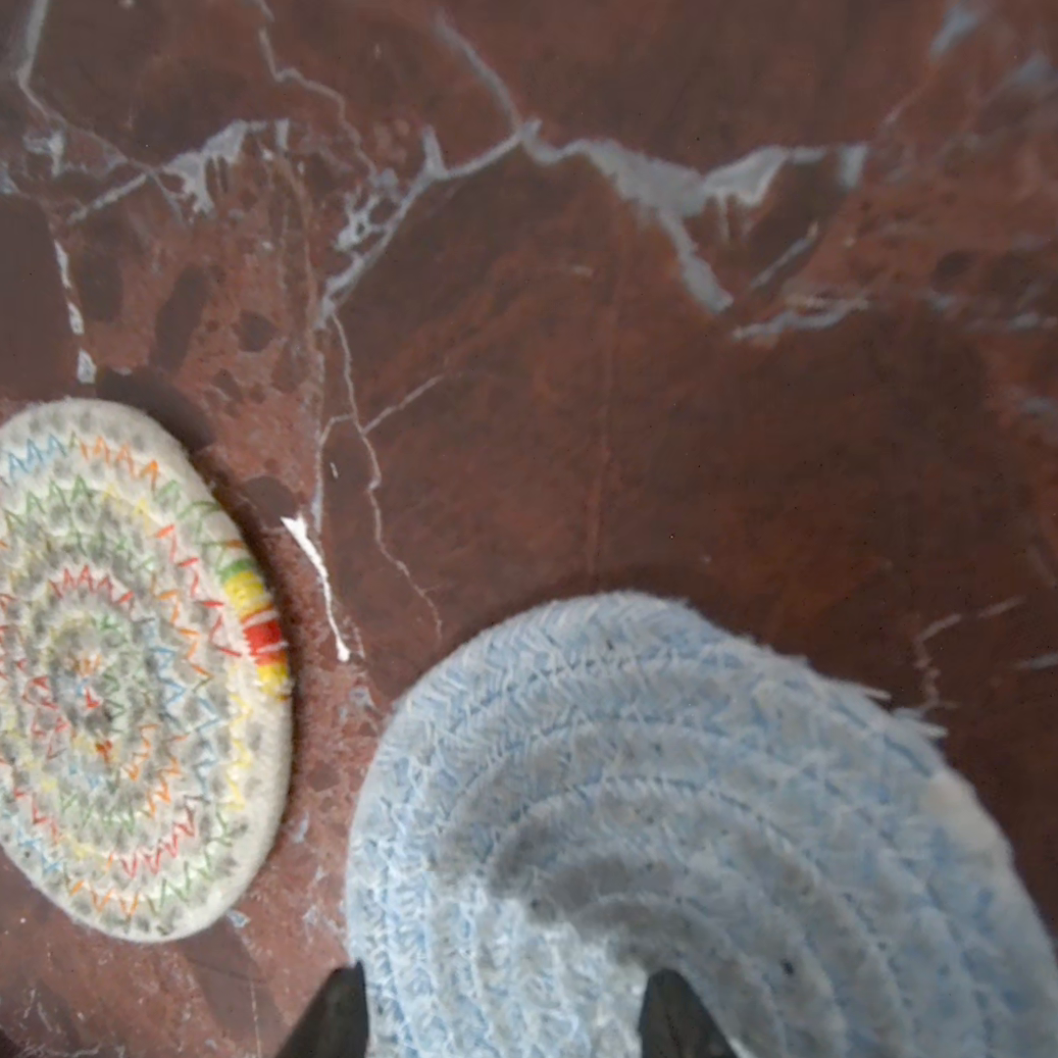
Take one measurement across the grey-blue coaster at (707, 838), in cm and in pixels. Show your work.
Real size ≈ 10.0 cm
Edges: (346, 902), (1031, 902)
Apparent size = 1031 - 346 = 685 px
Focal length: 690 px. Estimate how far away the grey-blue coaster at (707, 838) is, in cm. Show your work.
Depth = focal length × real size / apparent size = 690 × 10.0 / 685 = 10.1 cm
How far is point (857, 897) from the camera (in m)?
0.089
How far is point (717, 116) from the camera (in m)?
0.090
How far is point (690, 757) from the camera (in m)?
0.096
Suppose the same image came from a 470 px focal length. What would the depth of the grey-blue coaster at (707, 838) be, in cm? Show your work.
Depth = focal length × real size / apparent size = 470 × 10.0 / 685 = 6.9 cm
